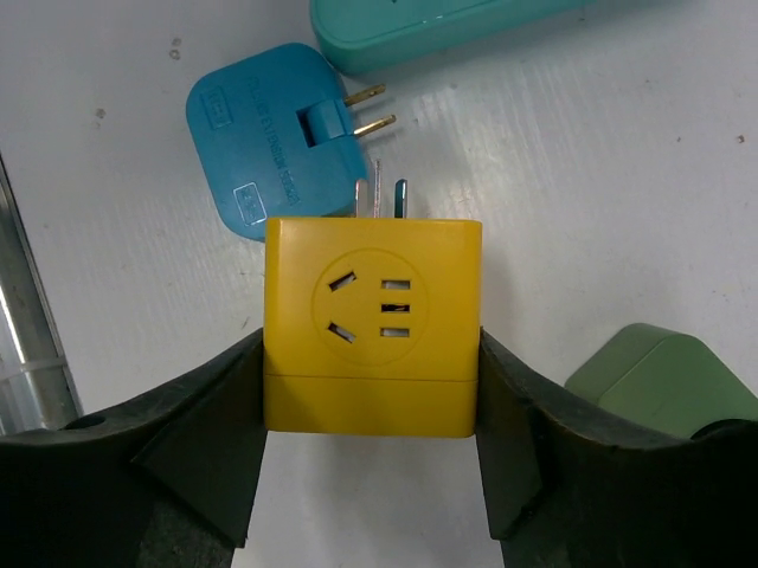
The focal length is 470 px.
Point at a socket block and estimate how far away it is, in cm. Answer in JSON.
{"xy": [374, 298], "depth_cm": 12.2}
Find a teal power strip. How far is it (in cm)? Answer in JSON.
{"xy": [364, 36], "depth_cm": 15.3}
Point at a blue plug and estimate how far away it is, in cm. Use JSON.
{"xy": [275, 135], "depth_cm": 16.8}
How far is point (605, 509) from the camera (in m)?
0.057
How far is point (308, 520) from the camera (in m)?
0.185
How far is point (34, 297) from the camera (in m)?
0.191
